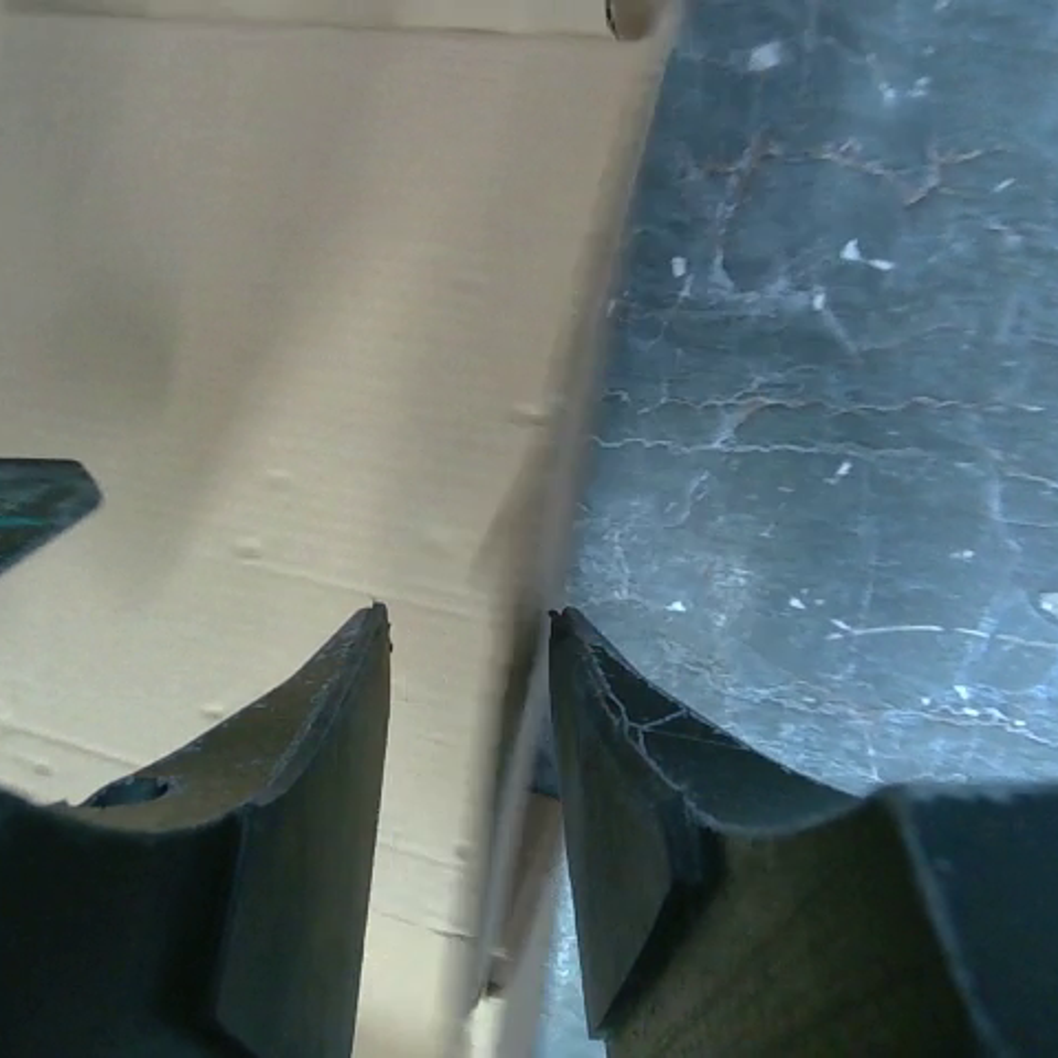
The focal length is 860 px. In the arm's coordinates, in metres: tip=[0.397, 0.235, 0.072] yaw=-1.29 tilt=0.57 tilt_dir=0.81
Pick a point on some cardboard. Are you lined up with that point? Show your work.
Cardboard: at (289, 265)
Spot straight below the gripper: (530, 535)
Error right in the picture ≈ -0.055 m
Error up in the picture ≈ 0.053 m
Picture right, in the arm's axes = (cos(yaw), sin(yaw)) = (cos(-1.29), sin(-1.29)) = (0.277, -0.961)
Picture up, in the arm's axes = (-sin(yaw), cos(yaw)) = (0.961, 0.277)
Move = error right × picture right + error up × picture up = -0.055 × (0.277, -0.961) + 0.053 × (0.961, 0.277) = (0.036, 0.068) m
Target = tip + move = (0.397, 0.235) + (0.036, 0.068) = (0.433, 0.303) m
Distance to move = √(0.036² + 0.068²) = 0.077 m
Lined up (within 0.02 m)? 0.077 ≥ 0.02, so no
